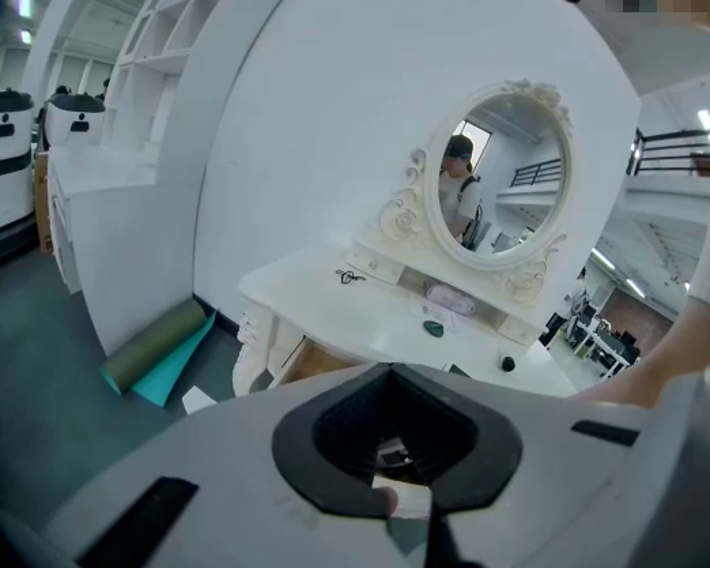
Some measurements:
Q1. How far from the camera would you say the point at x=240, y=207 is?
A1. 814 millimeters

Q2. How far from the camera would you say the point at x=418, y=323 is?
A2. 480 millimeters

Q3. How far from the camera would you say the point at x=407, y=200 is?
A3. 612 millimeters

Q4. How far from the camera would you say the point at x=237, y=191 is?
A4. 789 millimeters

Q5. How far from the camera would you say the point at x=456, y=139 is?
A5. 515 millimeters

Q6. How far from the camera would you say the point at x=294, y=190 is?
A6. 721 millimeters

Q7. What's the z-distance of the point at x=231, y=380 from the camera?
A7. 937 millimeters

